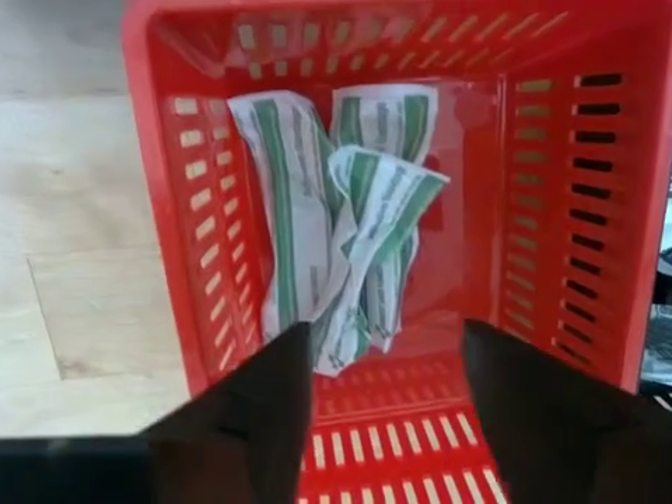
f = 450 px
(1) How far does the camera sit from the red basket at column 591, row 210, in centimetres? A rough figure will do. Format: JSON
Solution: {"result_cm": 12}
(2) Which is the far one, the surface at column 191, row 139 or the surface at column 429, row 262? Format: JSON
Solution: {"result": "surface at column 429, row 262"}
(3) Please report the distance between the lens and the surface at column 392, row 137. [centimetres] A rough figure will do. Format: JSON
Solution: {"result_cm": 14}
